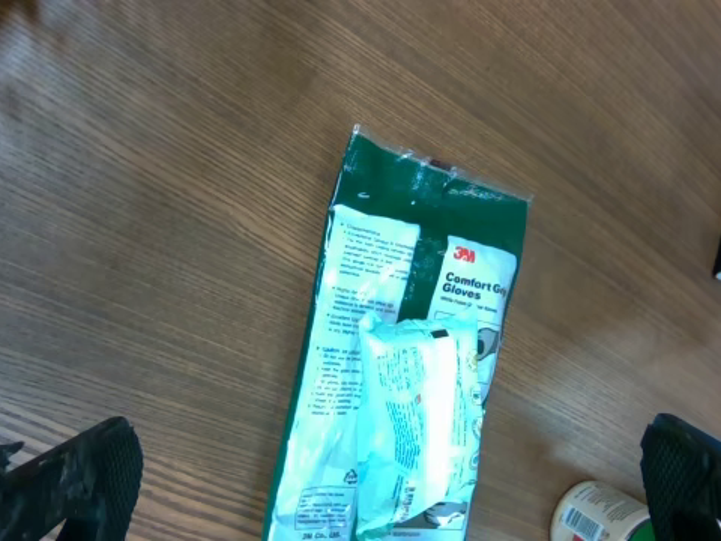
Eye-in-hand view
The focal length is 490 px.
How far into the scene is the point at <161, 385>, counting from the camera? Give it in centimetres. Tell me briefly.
Maybe 25.6 cm.

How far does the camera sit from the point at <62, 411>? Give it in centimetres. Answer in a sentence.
The depth is 24.2 cm.

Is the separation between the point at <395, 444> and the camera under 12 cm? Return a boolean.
false

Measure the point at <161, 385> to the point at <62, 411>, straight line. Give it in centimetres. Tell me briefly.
~4.4 cm

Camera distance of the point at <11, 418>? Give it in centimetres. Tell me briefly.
23.5 cm or so.

